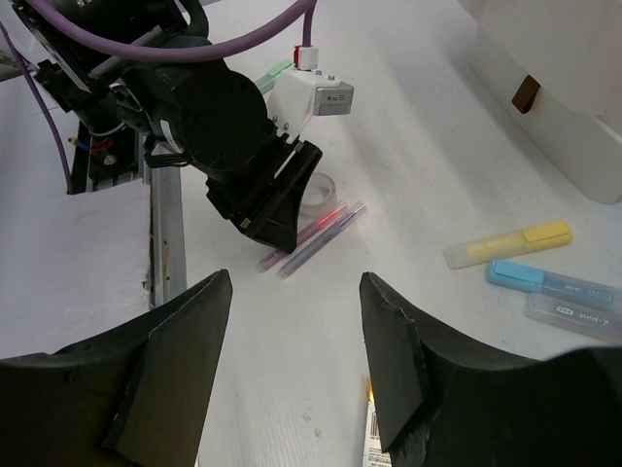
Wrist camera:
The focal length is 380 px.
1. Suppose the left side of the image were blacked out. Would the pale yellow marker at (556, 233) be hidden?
no
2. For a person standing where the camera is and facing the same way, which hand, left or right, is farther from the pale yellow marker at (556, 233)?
left
